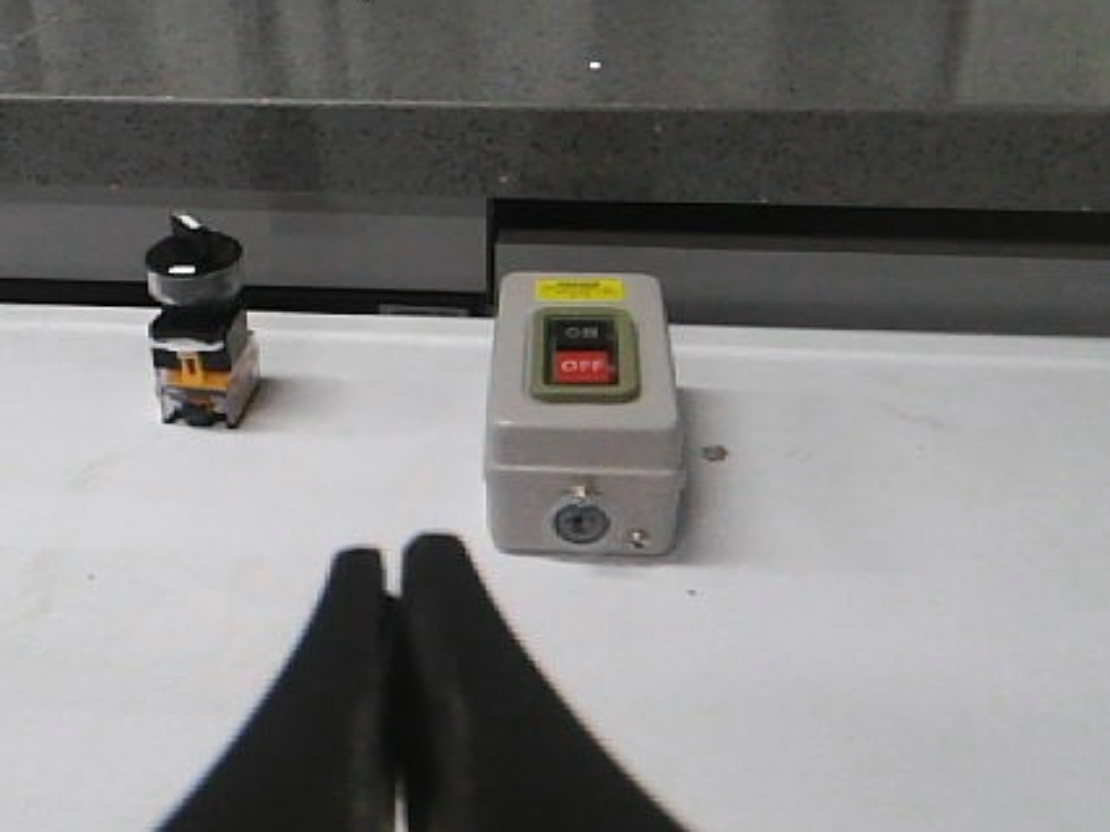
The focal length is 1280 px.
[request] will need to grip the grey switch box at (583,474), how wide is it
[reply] 55 mm.
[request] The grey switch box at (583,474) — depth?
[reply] 378 mm.
